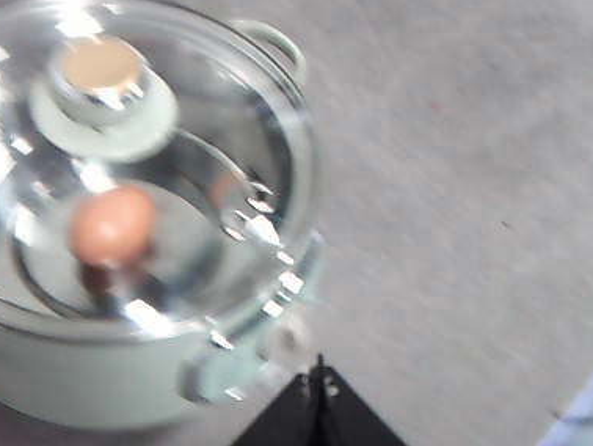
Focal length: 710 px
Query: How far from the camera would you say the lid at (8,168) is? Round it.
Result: 44 cm
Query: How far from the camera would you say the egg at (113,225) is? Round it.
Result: 42 cm
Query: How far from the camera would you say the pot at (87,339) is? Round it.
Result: 34 cm
